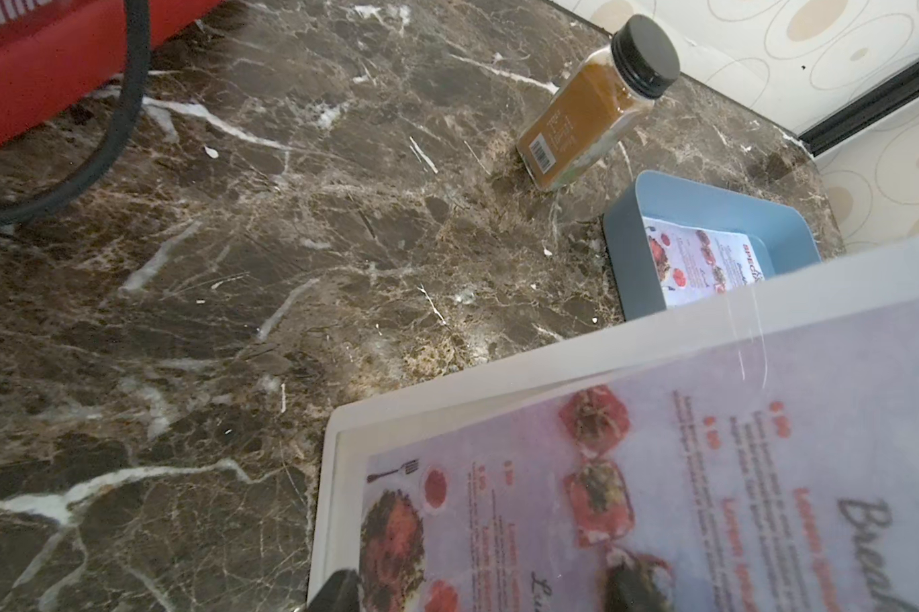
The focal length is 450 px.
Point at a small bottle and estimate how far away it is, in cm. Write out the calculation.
Pixel: (613, 90)
Endpoints: (570, 77), (624, 132)
Span in the image = sqrt((624 - 570)^2 + (132 - 77)^2) = 77 px
True span ≈ 4.6 cm
Distance = focal length * true span / span in the image = 450 * 4.6 / 77 = 26.9 cm
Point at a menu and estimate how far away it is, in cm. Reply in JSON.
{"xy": [814, 481], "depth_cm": 7.5}
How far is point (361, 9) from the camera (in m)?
0.295
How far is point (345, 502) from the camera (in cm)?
18.1
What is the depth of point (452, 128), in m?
0.306
